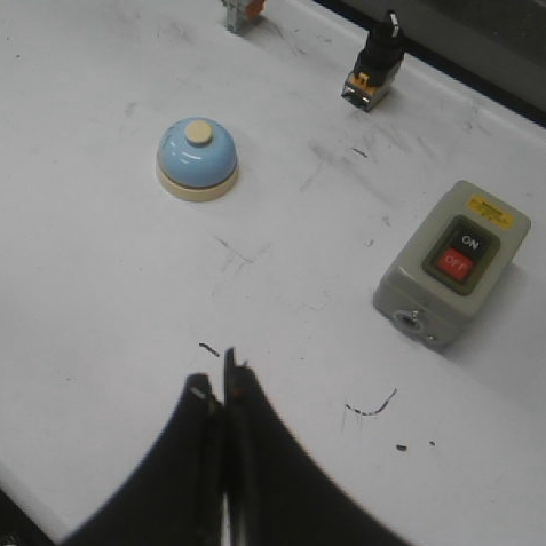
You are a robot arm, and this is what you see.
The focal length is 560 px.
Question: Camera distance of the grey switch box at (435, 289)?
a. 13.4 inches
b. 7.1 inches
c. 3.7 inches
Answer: a. 13.4 inches

